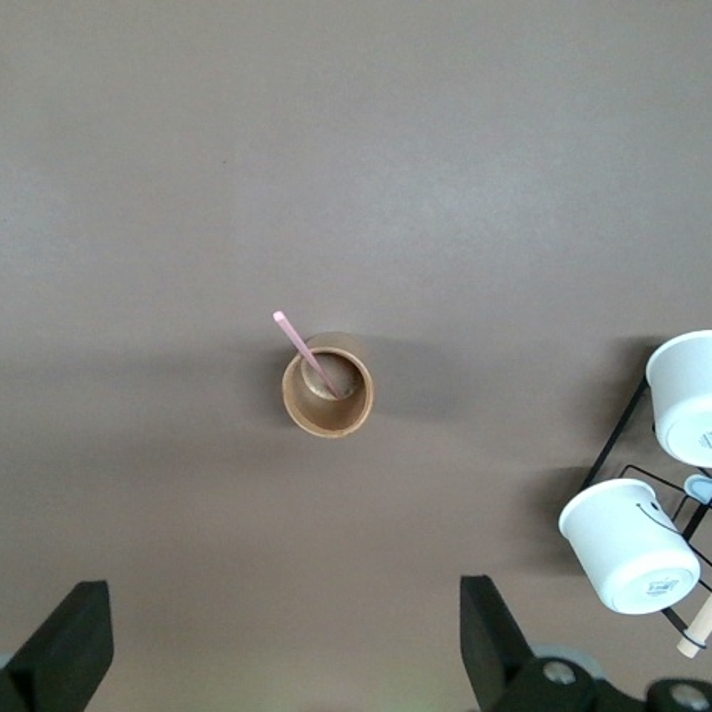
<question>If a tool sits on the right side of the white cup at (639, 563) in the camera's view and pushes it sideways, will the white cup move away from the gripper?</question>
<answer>No</answer>
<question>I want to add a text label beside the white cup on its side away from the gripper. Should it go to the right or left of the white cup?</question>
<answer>Right</answer>
